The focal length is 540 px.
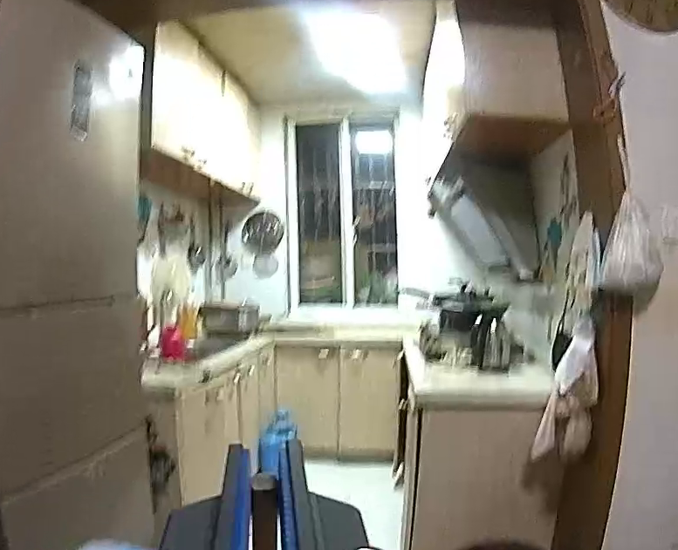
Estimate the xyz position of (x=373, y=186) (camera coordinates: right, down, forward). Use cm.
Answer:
(25.3, -63.0, 376.5)

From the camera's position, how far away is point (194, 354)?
2472 millimetres

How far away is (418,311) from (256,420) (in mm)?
1422

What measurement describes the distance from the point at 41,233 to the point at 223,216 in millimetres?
2718

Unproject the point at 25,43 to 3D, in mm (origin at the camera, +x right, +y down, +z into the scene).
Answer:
(-613, -496, 883)

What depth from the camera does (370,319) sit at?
357.5cm

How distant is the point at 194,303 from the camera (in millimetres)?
3241

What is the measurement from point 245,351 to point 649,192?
1995 millimetres

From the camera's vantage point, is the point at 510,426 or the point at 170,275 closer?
the point at 510,426

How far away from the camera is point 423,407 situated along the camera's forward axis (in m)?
1.68

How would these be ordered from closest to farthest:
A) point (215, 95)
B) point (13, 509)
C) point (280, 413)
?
point (13, 509) < point (215, 95) < point (280, 413)

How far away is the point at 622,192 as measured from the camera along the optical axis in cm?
133.5

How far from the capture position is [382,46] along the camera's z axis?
2.71 metres

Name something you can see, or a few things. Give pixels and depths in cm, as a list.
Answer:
- kitchen doorway (351, 279): 377.0 cm
- tall fridge (54, 279): 100.8 cm

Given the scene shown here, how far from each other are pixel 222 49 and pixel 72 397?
2.17 m

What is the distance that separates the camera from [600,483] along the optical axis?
1.37 metres

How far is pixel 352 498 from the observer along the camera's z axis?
2665 millimetres

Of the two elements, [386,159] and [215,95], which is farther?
[386,159]
